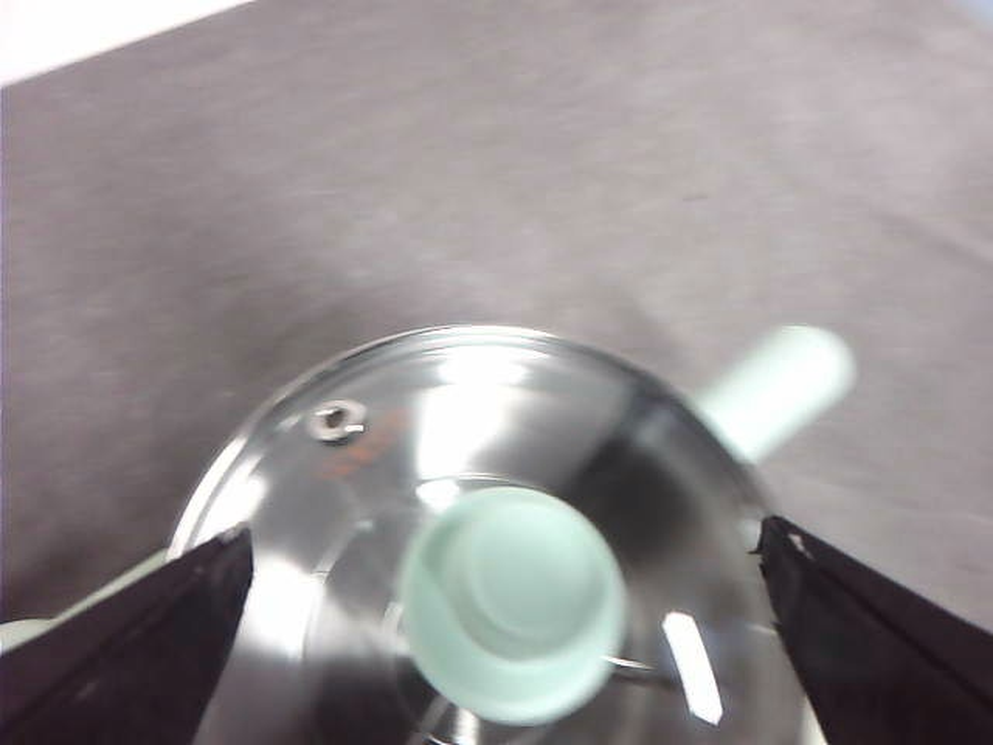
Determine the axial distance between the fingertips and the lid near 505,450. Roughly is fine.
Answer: 0.09 m
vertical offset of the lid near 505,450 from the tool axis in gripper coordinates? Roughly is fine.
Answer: 0.03 m down
